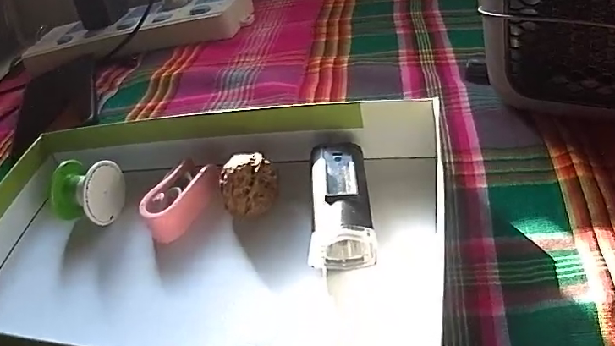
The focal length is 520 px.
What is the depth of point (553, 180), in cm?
24.2
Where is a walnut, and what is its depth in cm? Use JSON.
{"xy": [248, 182], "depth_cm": 23.5}
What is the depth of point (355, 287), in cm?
21.2
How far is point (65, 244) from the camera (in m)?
0.261
